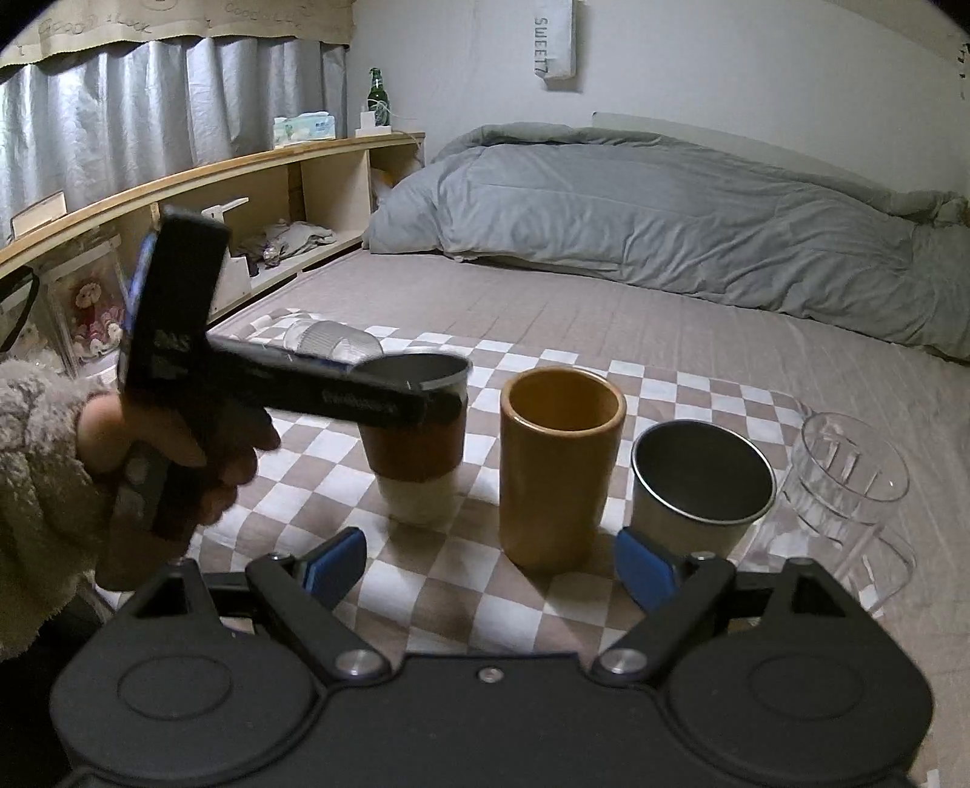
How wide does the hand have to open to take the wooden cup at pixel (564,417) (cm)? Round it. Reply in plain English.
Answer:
6 cm or so.
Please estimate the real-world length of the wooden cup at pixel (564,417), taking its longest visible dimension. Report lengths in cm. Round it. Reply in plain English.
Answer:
13 cm, roughly.
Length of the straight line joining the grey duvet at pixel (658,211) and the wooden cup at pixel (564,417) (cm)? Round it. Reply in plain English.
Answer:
It's about 89 cm.
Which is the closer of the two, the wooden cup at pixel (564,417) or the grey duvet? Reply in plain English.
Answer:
The wooden cup is closest.
